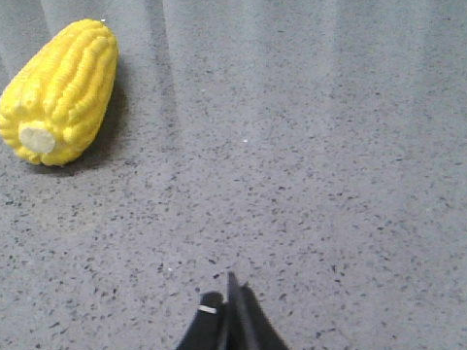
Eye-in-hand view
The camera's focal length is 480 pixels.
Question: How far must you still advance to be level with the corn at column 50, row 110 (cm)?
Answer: 14.1 cm.

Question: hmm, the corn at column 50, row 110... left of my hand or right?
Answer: Left.

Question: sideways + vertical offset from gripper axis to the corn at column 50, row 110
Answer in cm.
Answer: Left 8.9 cm, then up 2.7 cm.

